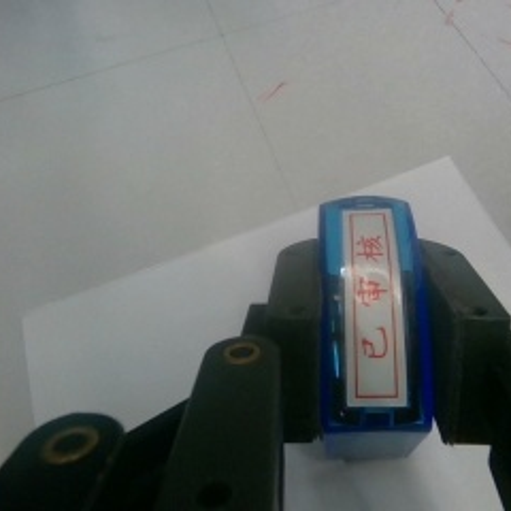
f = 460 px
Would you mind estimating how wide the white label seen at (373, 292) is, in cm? 1.0
